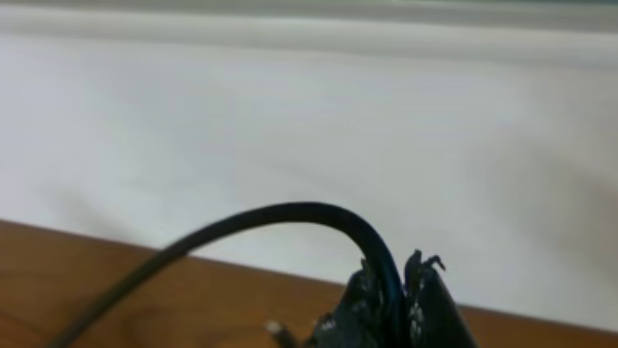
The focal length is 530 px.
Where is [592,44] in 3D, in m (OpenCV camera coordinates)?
(0.186, -0.084, 0.318)

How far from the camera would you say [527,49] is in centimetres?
33.7

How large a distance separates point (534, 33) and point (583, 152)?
0.381ft

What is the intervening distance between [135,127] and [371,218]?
259mm

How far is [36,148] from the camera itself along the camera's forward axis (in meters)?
0.669

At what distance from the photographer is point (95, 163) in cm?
65.0

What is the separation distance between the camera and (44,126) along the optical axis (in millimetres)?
624

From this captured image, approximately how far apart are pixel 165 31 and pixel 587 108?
0.346 metres

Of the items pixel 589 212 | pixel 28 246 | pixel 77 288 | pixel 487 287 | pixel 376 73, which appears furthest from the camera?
pixel 28 246

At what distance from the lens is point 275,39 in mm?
418

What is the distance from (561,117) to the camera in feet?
1.213

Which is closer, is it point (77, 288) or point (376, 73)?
point (376, 73)

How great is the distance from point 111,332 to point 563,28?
638 mm

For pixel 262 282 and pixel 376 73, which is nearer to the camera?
pixel 376 73

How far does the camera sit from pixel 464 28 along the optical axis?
13.77 inches

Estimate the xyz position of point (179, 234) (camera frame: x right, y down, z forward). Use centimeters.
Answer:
(-16.2, 7.6, 71.7)

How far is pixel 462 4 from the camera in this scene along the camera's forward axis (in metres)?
0.361

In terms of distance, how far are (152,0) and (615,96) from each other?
15.37 inches

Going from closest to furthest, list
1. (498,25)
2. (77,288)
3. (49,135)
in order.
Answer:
(498,25)
(49,135)
(77,288)

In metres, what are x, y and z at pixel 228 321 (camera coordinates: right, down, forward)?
(-0.095, 0.179, 0.686)

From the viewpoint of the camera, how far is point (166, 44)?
0.461 meters

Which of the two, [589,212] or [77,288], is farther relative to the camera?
[77,288]

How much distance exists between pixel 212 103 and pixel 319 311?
30.2cm
